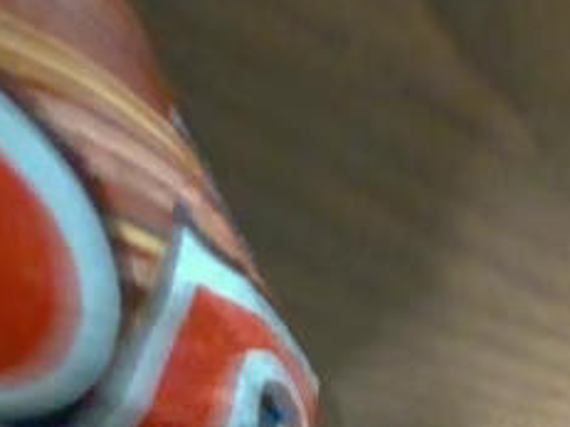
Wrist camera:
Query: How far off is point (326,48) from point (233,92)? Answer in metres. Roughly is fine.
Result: The distance is about 0.01 m.
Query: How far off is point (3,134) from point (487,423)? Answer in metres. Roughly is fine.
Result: The distance is about 0.10 m.
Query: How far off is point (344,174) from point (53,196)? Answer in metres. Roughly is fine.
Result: The distance is about 0.05 m.
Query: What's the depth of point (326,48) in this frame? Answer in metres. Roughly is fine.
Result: Looks like 0.09 m.
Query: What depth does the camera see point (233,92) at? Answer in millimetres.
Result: Its depth is about 84 mm.
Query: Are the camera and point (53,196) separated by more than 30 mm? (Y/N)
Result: Y
